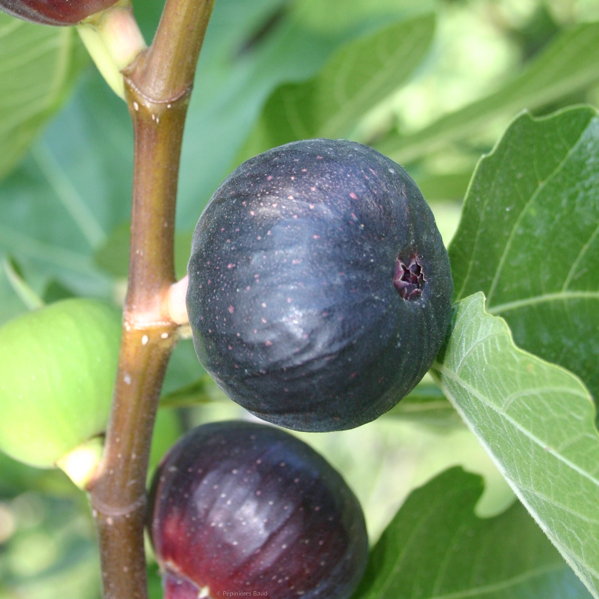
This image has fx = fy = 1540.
Input: To pick up the dark purple fig at (317, 284), how wide is it across?
Output: Approximately 0.048 meters.
